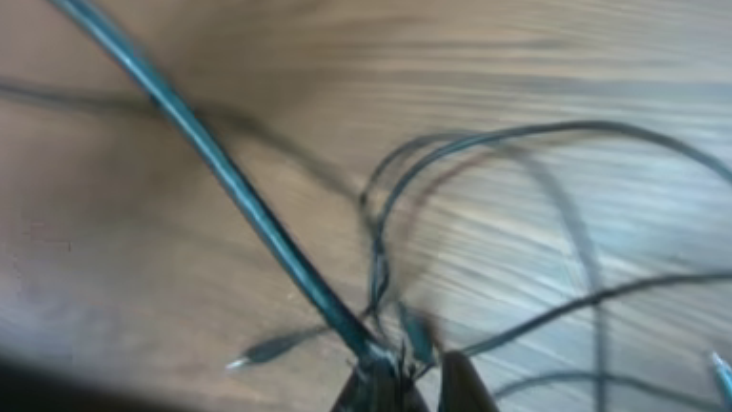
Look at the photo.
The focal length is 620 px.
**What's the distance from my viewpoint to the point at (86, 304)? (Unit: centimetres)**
About 53 cm.

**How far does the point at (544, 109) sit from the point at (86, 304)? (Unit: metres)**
About 0.39 m.

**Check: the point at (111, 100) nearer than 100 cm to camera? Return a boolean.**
True

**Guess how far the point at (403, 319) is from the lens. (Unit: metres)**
About 0.41 m.

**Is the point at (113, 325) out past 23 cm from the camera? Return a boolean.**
True

